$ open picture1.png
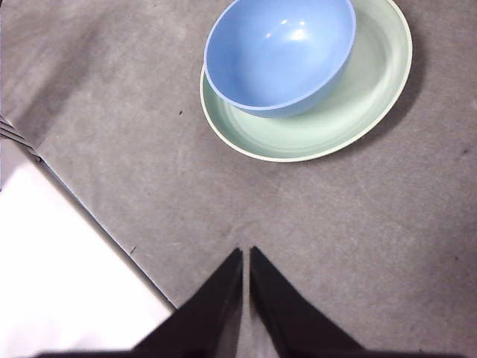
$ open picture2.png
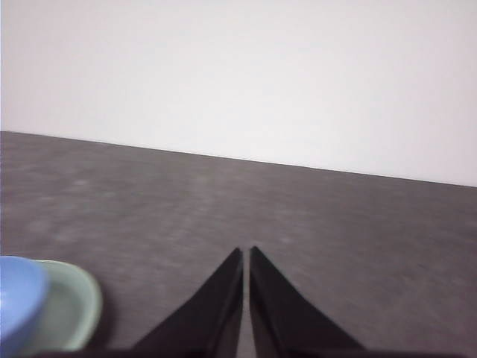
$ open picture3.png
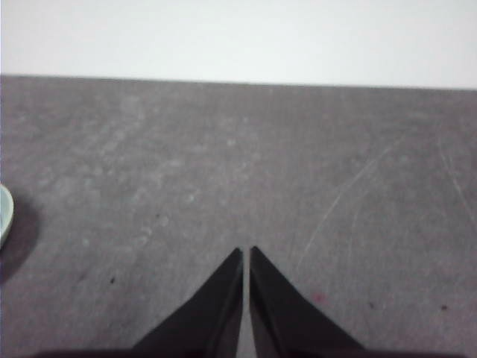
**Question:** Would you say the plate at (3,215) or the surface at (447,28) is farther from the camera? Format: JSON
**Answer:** {"result": "surface at (447,28)"}

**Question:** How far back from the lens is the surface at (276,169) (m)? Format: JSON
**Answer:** {"result_m": 0.415}

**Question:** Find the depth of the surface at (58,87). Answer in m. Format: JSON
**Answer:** {"result_m": 0.660}

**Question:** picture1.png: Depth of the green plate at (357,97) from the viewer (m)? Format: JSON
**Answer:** {"result_m": 0.308}

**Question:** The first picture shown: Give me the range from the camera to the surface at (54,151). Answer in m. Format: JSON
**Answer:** {"result_m": 0.439}

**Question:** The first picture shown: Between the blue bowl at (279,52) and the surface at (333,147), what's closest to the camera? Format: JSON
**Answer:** {"result": "surface at (333,147)"}

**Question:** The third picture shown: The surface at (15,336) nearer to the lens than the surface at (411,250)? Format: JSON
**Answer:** {"result": true}

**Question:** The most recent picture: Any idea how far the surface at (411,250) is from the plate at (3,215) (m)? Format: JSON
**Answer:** {"result_m": 0.364}

